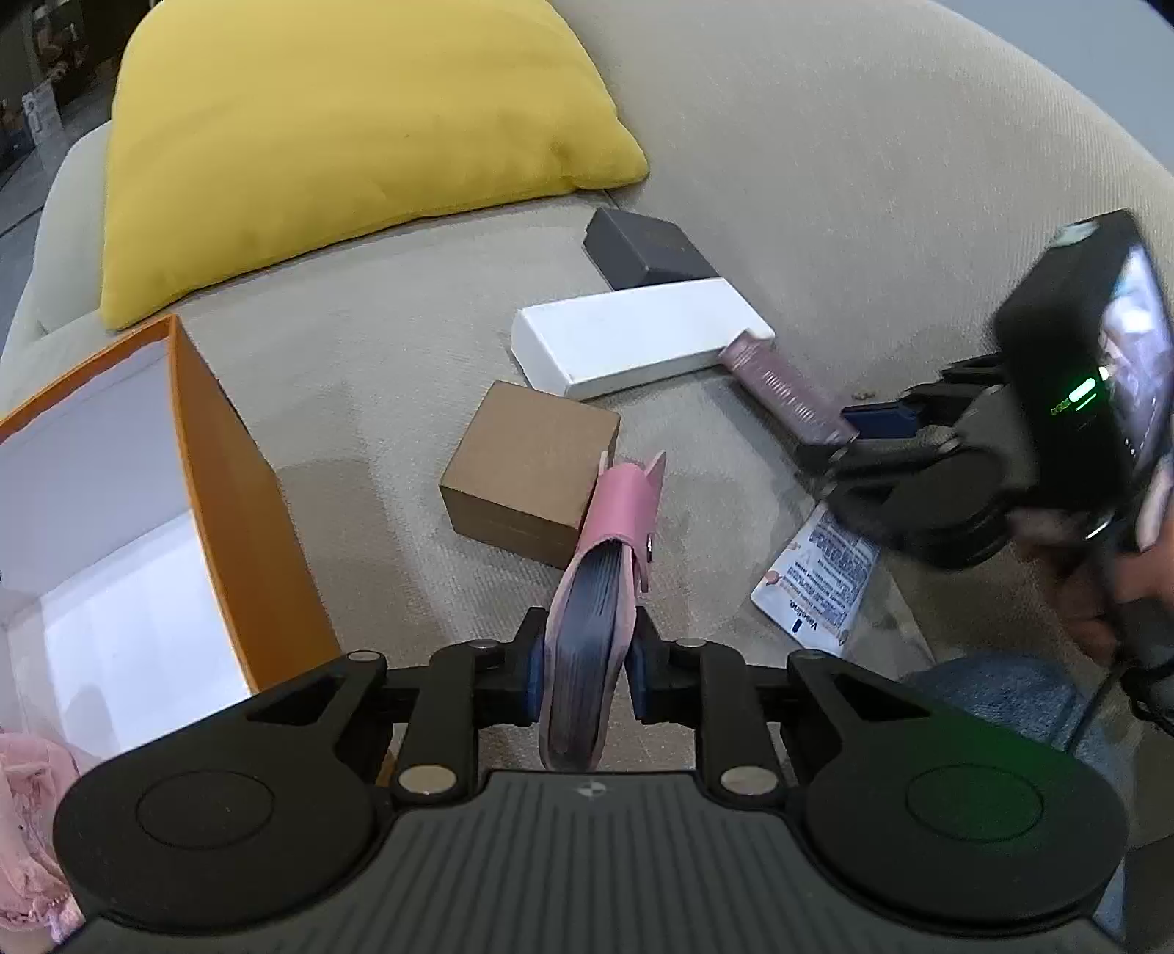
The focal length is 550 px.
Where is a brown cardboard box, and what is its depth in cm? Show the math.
Position in the image: (523, 468)
Edge pixels: (499, 546), (551, 395)
Size in the image = sqrt((551 - 499)^2 + (546 - 395)^2) = 160 px
Actual size: about 6.4 cm
Depth = focal length * actual size / size in the image = 550 * 6.4 / 160 = 22.0 cm
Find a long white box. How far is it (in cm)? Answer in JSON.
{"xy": [593, 346], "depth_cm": 25.2}
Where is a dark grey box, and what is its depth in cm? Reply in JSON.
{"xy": [633, 249], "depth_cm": 30.0}
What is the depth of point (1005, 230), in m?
0.178
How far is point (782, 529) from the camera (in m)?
0.252
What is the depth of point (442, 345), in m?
0.279
